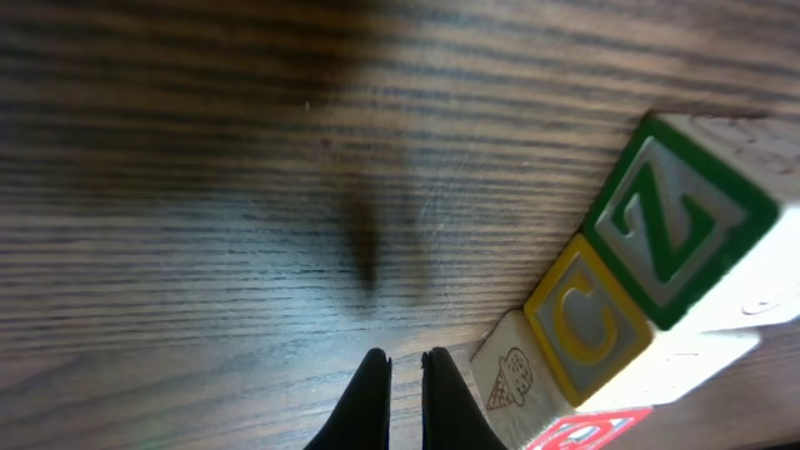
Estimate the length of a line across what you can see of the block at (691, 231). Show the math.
Actual size ≈ 3.8 cm
Edges: (691, 116), (691, 330)
Size in pixels = 330 - 116 = 214 px
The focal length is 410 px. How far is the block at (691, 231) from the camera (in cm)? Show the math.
Depth = focal length · actual size / size in pixels = 410 · 3.8 / 214 = 7.3 cm
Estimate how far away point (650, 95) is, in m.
0.073
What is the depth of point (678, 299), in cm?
7.0
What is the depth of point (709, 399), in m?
0.203
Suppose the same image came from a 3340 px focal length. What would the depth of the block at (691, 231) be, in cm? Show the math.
Depth = focal length · actual size / size in pixels = 3340 · 3.8 / 214 = 59.3 cm
